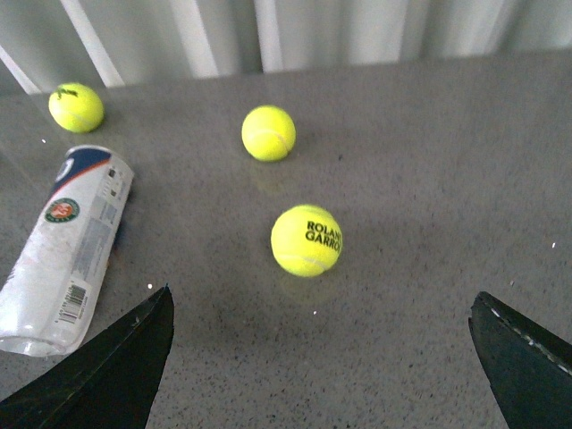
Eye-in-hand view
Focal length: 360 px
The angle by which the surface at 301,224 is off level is 8 degrees.
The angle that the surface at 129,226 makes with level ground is 0 degrees.
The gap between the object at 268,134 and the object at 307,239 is 0.120m.
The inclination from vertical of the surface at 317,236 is 62 degrees.
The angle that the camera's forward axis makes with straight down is 40 degrees.
